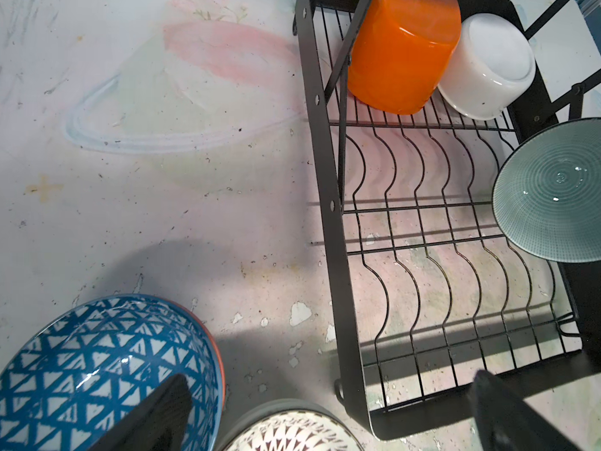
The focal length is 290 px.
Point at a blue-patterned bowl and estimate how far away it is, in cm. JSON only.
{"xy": [103, 355], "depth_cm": 19.1}
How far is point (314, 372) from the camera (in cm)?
24.8
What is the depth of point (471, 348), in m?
0.290
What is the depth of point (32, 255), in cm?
21.8
